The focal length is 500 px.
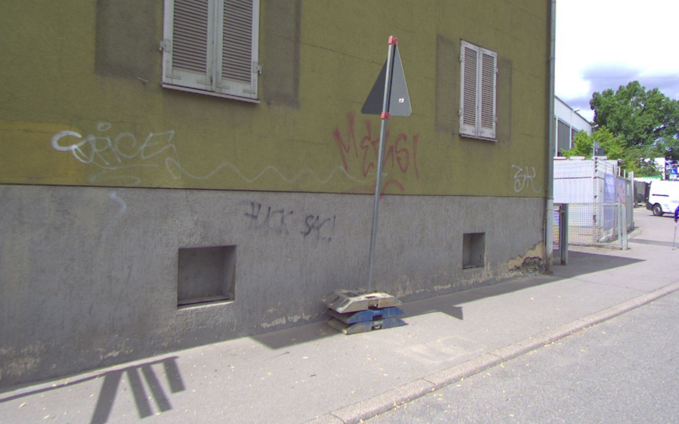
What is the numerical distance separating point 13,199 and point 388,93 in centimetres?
354

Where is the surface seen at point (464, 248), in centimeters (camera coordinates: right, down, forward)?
(179, 49, 732)

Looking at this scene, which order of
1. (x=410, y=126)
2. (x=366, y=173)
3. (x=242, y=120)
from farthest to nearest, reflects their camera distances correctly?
(x=410, y=126) > (x=366, y=173) > (x=242, y=120)

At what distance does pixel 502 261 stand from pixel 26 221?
6.65 metres

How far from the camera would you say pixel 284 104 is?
16.5ft

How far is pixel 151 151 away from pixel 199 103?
0.61 metres

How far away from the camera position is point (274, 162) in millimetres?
4956

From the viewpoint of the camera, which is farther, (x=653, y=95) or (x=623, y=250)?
(x=653, y=95)

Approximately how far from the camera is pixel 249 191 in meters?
4.80

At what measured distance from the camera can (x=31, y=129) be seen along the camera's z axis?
3511 mm

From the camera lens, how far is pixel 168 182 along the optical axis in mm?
4240

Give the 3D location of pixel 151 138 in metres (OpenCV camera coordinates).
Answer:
(-1.59, -0.60, 4.12)

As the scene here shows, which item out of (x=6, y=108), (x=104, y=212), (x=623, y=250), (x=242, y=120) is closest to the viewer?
(x=6, y=108)

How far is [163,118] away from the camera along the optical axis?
418 cm

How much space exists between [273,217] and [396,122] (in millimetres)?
2151

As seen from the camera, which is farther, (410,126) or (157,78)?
(410,126)

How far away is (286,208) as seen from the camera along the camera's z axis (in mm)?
5087

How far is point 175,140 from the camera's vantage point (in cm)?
426

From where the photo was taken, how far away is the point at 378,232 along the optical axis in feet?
17.6

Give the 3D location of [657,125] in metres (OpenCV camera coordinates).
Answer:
(44.51, -11.73, 71.53)

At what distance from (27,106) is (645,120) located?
80856mm

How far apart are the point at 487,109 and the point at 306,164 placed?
11.9 ft

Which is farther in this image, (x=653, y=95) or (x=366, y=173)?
(x=653, y=95)
